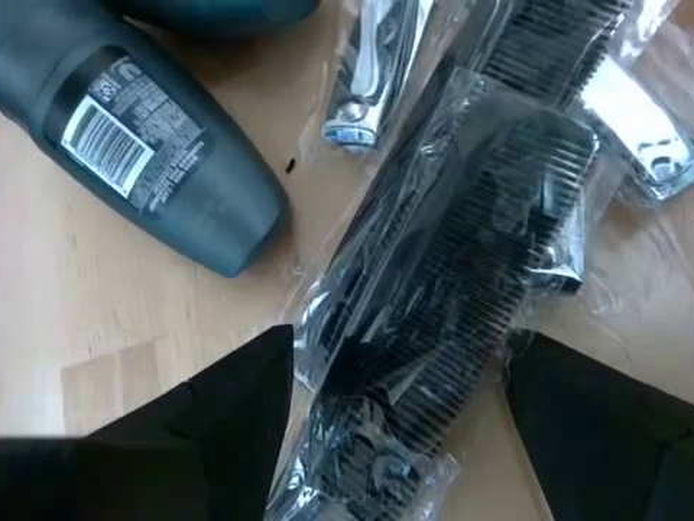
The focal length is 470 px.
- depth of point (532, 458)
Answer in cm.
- 9.0 centimetres
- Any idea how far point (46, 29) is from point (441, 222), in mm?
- 99 millimetres
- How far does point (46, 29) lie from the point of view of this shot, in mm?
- 107 millimetres
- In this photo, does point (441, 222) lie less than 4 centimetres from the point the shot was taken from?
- No
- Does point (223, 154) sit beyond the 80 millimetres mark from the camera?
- Yes
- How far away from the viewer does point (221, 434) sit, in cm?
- 6.5 centimetres
